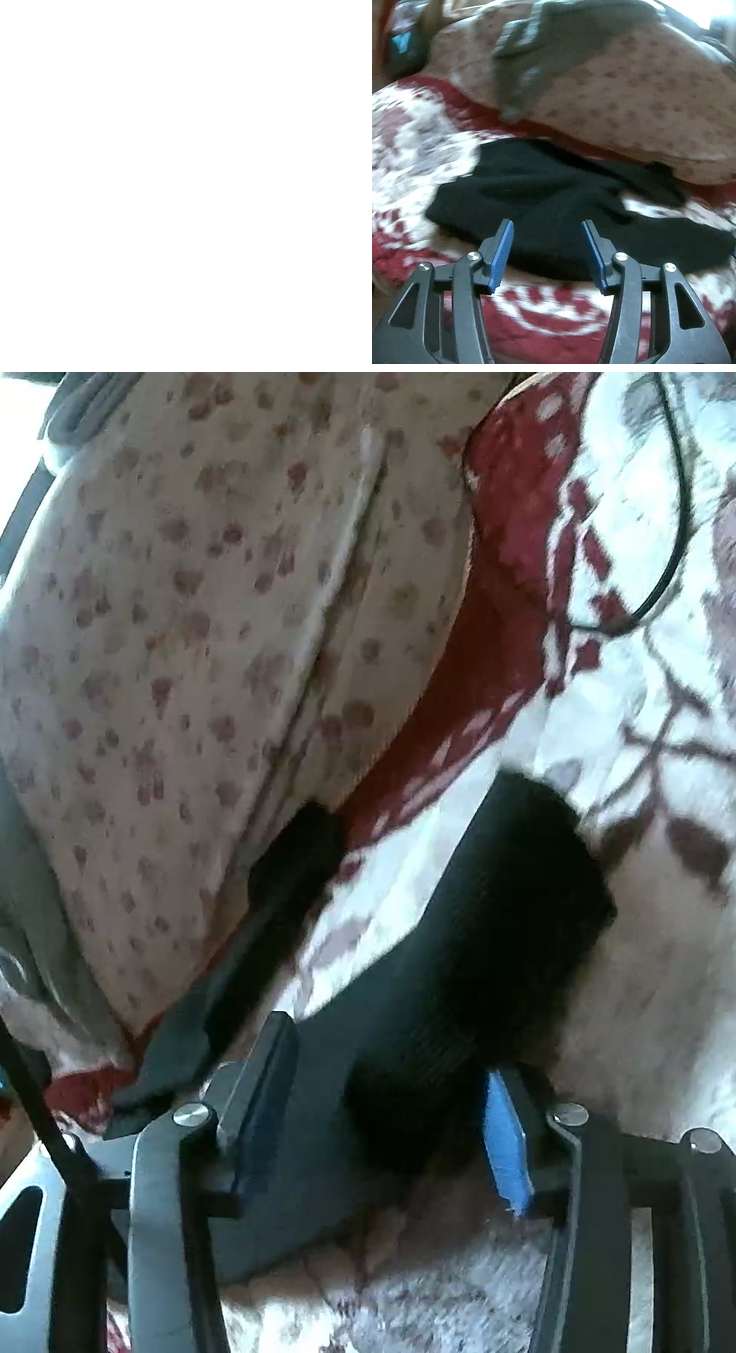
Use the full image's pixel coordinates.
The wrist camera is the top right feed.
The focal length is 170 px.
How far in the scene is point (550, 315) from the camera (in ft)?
0.494

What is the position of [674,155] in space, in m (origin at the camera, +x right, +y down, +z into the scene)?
(0.384, -0.084, 0.447)

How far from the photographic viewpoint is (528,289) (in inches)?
6.60

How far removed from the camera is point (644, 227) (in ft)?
0.787

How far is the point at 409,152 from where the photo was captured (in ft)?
0.921

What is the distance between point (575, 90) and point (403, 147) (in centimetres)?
47.2

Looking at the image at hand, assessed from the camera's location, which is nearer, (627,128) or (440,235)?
(440,235)

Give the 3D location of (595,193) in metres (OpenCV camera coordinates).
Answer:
(0.065, 0.017, 0.262)

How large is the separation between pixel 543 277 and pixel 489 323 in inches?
3.40

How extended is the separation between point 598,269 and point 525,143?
30.4 cm

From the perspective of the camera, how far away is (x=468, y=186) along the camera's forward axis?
0.202 metres

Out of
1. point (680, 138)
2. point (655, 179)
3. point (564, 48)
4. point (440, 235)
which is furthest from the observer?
point (680, 138)

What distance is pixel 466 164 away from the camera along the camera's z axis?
0.961 feet

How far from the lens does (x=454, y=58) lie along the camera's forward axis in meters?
0.447

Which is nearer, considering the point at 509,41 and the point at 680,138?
the point at 509,41

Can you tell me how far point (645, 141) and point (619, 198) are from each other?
0.272m

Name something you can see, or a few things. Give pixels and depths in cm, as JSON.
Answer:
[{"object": "grey garment", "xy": [549, 47], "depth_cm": 39.2}, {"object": "black pants", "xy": [549, 202], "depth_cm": 23.6}]

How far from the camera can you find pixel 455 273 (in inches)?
2.36
